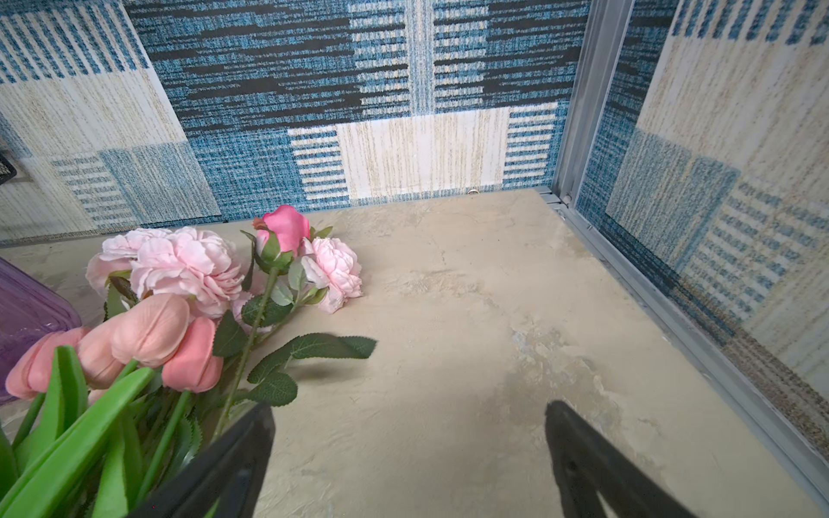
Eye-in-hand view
From the end effector fingertips to the small pink tulip @ x=102, y=367 it is 20.9 cm.
